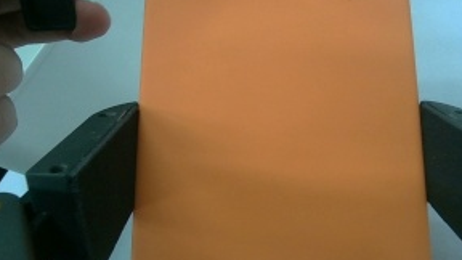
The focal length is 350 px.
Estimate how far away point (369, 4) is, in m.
0.09
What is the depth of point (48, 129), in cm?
23.8
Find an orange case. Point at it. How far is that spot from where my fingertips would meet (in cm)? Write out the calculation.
Where the fingertips would meet: pixel (280, 150), depth ≈ 11.2 cm
Orange case: pixel (279, 227), depth ≈ 8.4 cm
Ahead = object depth - fingertip depth = 8.4 - 11.2 = -2.8 cm
Right of the fingertips ≈ -0.2 cm
Down from the fingertips ≈ 1.7 cm
Straight-line distance = sqrt(ahead^2 + right^2 + down^2) = sqrt((-2.8)^2 + (-0.2)^2 + 1.7^2) = 3.3 cm
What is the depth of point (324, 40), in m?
0.09
